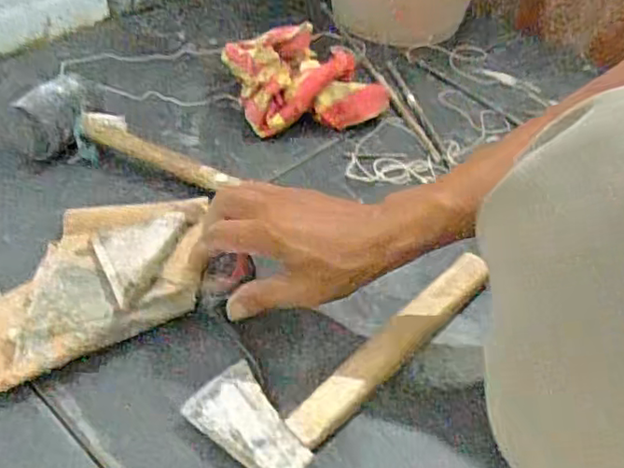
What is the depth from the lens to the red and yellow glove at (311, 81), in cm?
71.9
